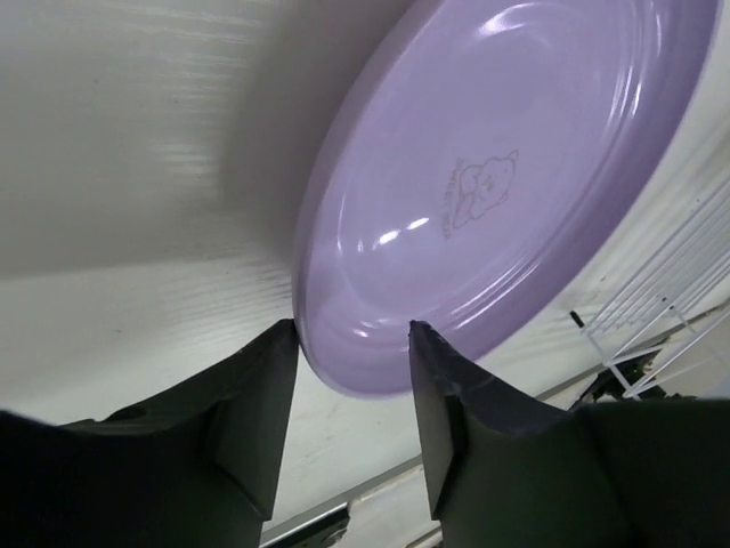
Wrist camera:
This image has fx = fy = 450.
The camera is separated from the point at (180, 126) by 4.4 inches.
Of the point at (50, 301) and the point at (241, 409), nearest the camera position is the point at (241, 409).
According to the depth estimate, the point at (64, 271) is 4.8 inches from the camera.
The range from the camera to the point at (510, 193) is 7.6 inches.
